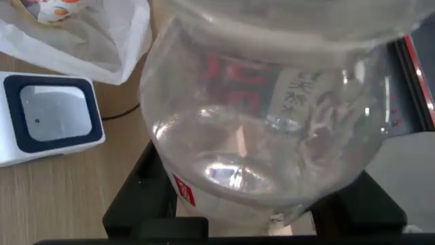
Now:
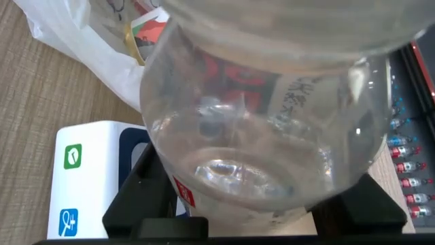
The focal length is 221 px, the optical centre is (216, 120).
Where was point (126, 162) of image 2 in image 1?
[20, 99]
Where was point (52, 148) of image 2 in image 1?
out of view
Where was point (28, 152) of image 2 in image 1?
out of view
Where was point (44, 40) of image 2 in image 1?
out of view
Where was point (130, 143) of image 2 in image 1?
[23, 86]
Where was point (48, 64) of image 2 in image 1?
out of view
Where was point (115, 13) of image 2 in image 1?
out of view
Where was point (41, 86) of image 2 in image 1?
out of view
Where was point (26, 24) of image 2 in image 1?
out of view
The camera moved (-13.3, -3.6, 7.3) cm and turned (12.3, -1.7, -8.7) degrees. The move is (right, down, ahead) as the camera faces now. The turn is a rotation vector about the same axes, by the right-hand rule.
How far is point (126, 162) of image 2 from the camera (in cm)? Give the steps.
Same point in image 1: (20, 99)
Lens distortion: small
Corrected for the turn = (20, 99) rotated by (-12.3, 1.7, 8.7) degrees = (35, 118)
Parallax in x = 35 − 126 = -91 px
Pixels from centre = 35 − 216 = -181 px
Depth = (focal length × move right − pixels from centre × move ahead) / parallax = (221 × (-13.3) − (-181) × 7.3) / (-91) = (-2939.3 − (-1321.3)) / (-91) = -1618 / (-91) = 17.8 cm
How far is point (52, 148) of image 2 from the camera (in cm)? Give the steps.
Same point in image 1: out of view, so can't triangulate
Depth ≈ 18.2 cm
